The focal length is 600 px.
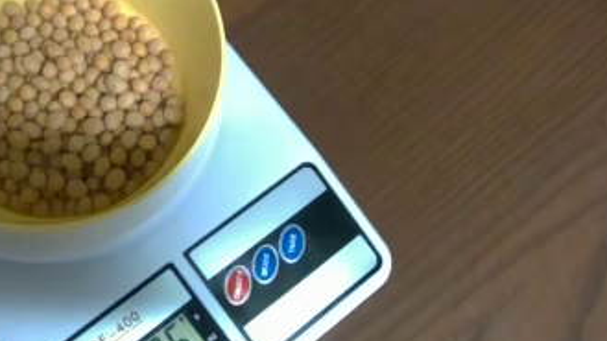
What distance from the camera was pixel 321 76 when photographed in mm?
299

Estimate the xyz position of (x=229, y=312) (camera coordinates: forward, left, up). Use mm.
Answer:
(238, 30, -57)

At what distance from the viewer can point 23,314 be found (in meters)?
0.21

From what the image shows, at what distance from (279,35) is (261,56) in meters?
0.01

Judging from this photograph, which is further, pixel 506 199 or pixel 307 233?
pixel 506 199

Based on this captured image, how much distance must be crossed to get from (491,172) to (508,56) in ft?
0.21

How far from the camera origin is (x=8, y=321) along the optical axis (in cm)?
21.1

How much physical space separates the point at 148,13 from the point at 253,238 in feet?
0.33

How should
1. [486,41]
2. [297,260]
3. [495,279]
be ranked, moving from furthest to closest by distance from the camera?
[486,41] → [495,279] → [297,260]

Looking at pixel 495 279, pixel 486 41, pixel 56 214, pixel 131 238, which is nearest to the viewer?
pixel 56 214

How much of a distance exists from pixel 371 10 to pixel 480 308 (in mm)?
154

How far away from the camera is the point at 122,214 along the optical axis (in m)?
0.18

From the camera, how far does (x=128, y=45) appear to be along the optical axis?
22.8 centimetres

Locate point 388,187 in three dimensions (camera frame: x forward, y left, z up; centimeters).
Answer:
(29.1, -3.8, -0.8)

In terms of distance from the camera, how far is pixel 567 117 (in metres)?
0.33

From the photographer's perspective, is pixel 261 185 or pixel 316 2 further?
pixel 316 2

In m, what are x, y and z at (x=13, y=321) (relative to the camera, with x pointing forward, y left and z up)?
(0.211, 0.111, -0.058)

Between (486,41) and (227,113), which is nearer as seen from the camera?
(227,113)

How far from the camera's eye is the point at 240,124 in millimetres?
258

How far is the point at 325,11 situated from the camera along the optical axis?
0.31 m

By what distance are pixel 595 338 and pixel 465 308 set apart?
0.06 metres

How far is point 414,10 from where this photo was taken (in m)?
0.32

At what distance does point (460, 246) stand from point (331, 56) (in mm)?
109
